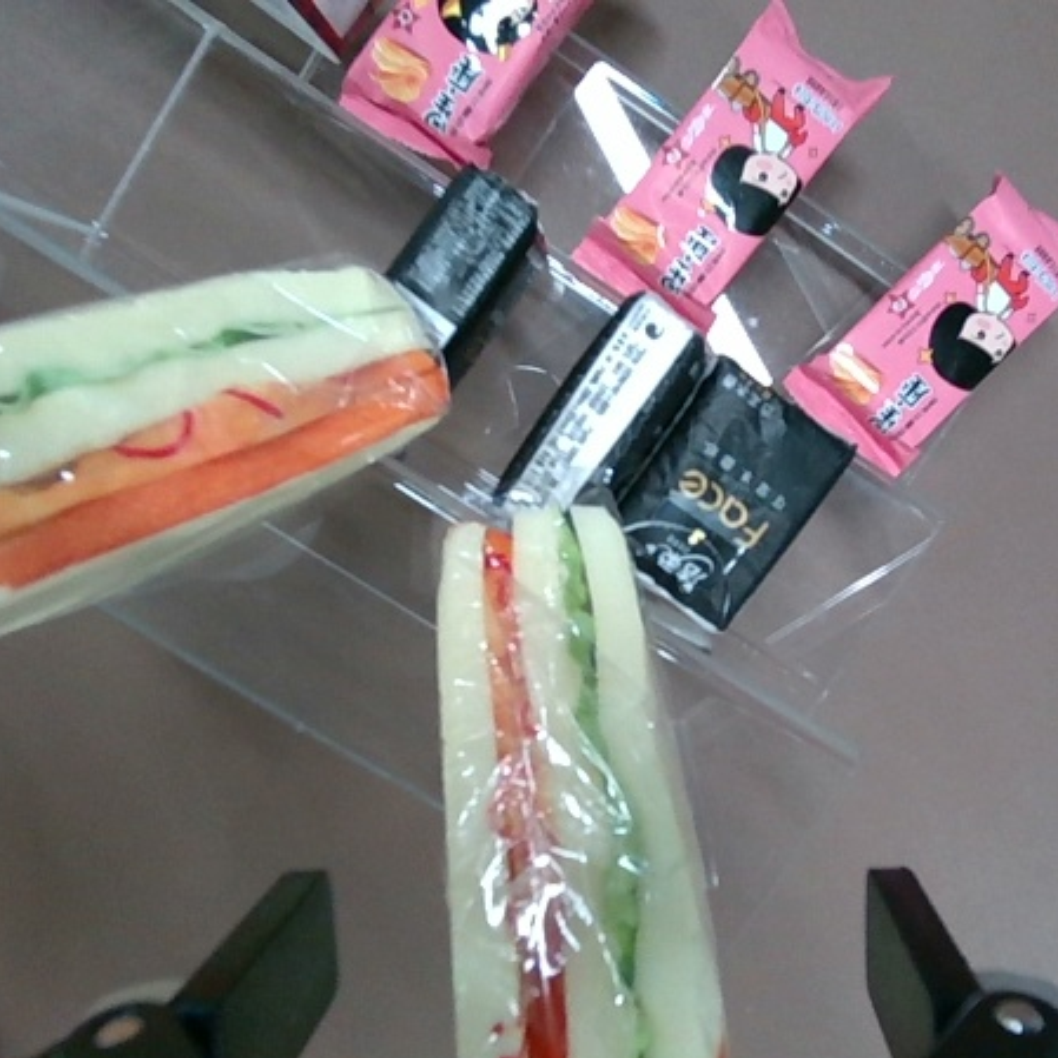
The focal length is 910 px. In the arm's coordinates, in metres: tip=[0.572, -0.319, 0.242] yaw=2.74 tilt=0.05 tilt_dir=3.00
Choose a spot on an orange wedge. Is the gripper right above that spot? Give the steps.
Orange wedge: pixel (149, 505)
Where the gripper would land: (611, 794)
Offset right in the picture ≈ -0.093 m
Offset up in the picture ≈ 0.064 m
Picture right, in the arm's axes = (cos(yaw), sin(yaw)) = (cos(2.74), sin(2.74)) = (-0.920, 0.391)
Picture up, in the arm's axes = (-sin(yaw), cos(yaw)) = (-0.391, -0.920)
Move = offset right × picture right + offset up × picture up = -0.093 × (-0.920, 0.391) + 0.064 × (-0.391, -0.920) = (0.061, -0.095) m
Target = tip + move = (0.572, -0.319) + (0.061, -0.095) = (0.633, -0.414) m
Distance to move = √(0.061² + (-0.095)²) = 0.113 m
Lined up (within 0.02 m)? 0.113 ≥ 0.02, so no
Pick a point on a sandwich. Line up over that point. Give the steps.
Sandwich: pixel (566, 884)
Where the gripper would land: (611, 794)
Offset right in the picture ≈ -0.010 m
Offset up in the picture ≈ -0.015 m
Picture right, in the arm's axes = (cos(yaw), sin(yaw)) = (cos(2.74), sin(2.74)) = (-0.920, 0.391)
Picture up, in the arm's axes = (-sin(yaw), cos(yaw)) = (-0.391, -0.920)
Move = offset right × picture right + offset up × picture up = -0.010 × (-0.920, 0.391) + (-0.015) × (-0.391, -0.920) = (0.015, 0.010) m
Target = tip + move = (0.572, -0.319) + (0.015, 0.010) = (0.587, -0.309) m
Distance to move = √(0.015² + 0.010²) = 0.018 m
Lined up already (within 0.02 m)? 0.018 < 0.02, so yes
